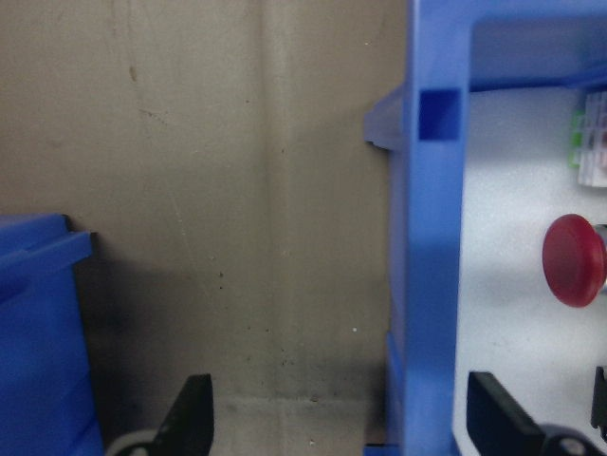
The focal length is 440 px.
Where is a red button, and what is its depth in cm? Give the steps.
Location: (573, 257)
Endpoints: (574, 214), (574, 307)
Size in pixels = 307 - 214 = 93 px
Physical size ≈ 4.4 cm
Depth = focal length × physical size / size in pixels = 440 × 4.4 / 93 = 20.8 cm
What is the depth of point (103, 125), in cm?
22.7
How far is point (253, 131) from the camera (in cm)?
22.3
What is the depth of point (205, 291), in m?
0.242
